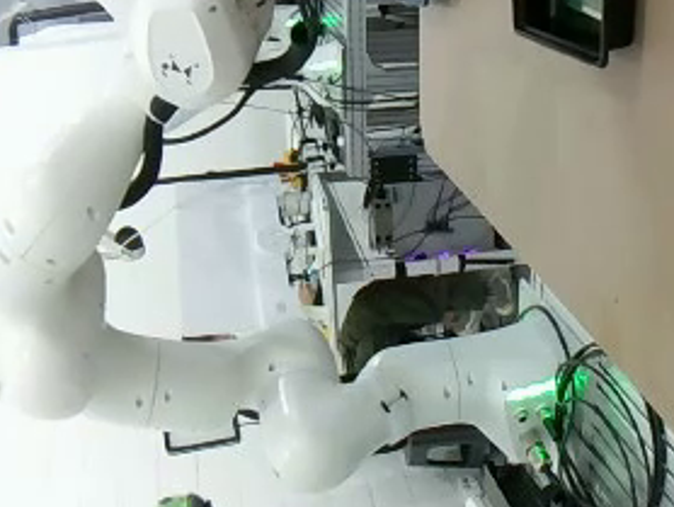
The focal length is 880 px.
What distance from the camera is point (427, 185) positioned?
10.915 ft

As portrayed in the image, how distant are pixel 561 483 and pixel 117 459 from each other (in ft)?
9.97

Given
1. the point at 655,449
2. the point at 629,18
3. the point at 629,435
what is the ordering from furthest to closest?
the point at 629,435 > the point at 655,449 > the point at 629,18

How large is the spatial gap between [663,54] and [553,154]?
0.676ft

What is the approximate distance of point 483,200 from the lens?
35.94 inches

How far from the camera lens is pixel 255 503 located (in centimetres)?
355.1

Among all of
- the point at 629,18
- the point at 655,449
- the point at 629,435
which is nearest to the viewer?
the point at 629,18

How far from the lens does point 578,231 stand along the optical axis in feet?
2.20

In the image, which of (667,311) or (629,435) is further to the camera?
(629,435)

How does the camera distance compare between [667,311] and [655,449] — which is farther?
[655,449]

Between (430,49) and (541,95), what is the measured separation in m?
0.36

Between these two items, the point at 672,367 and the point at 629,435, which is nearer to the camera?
the point at 672,367

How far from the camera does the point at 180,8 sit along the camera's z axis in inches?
24.61

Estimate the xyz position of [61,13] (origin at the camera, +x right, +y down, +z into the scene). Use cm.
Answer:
(-141.3, -118.4, 418.4)

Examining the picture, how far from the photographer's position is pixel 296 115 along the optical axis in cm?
295.7

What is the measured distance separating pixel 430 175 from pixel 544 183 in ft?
7.84

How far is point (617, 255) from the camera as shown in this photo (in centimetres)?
60.8

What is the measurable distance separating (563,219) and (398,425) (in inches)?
17.42

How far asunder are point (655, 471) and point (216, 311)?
1.98 metres

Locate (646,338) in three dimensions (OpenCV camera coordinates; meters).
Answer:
(0.211, 0.059, 0.575)

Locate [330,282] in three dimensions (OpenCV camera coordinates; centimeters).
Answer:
(-2.1, 8.9, 271.4)

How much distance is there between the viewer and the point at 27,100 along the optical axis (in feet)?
12.77

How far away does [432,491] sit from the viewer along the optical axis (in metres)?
3.64
